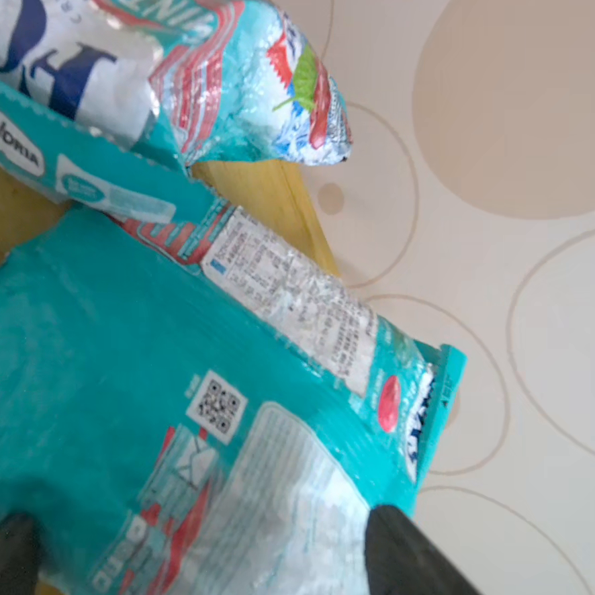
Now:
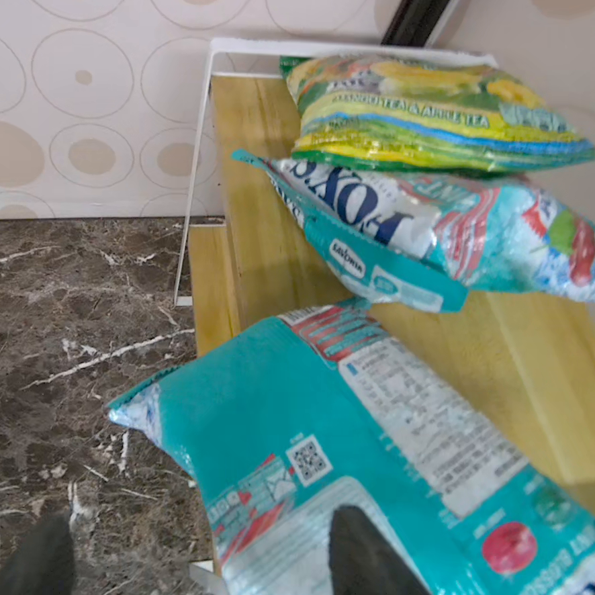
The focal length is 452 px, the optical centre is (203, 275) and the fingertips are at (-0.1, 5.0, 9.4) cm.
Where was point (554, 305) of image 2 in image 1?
[273, 169]
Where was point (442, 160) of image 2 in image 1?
out of view
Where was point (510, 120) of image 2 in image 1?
out of view
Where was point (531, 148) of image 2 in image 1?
out of view
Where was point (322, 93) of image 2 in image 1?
out of view
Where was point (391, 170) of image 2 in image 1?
out of view
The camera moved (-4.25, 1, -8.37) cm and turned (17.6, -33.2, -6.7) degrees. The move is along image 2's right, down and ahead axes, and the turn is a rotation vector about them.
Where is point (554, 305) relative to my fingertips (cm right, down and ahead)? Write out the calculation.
Match in image 1: (273, 169)
Lens distortion: small
With the camera's turn undone = (273, 169) rotated by (-17.6, 33.2, 6.7) degrees = (613, 333)
Shift in x = 613 - 554 = 59 px
Pixels from centre = 613 - 203 = 410 px
Depth = (focal length * move right - pixels from centre * move ahead) / shift = (452 * (-4.25) - 410 * (-8.37)) / 59 = (-1921 - (-3431.7)) / 59 = 1510.7 / 59 = 25.6 cm
Right of the camera = (x - centre x) * depth / focal length = (554 - 203) * 25.6 / 452 = 19.9 cm
Down from the camera = (y - centre y) * depth / focal length = (305 - 275) * 25.6 / 452 = 1.7 cm
Offset = (right, down, depth) - fingertips = (19.9, 1.7, 25.6) - (-0.1, 5.0, 9.4) = (20.0, -3.3, 16.2) cm
Between the fingers? no
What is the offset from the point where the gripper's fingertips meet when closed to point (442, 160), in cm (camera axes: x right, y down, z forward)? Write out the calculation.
Match in image 1: out of view, so can't triangulate
Depth by eye ~ 20.0 cm
Right of the camera ~ 10.6 cm
Down from the camera ~ -4.8 cm
Offset = (right, down, depth) - fingertips = (10.6, -4.8, 20.0) - (-0.1, 5.0, 9.4) = (10.7, -9.8, 10.6) cm
Between the fingers? no
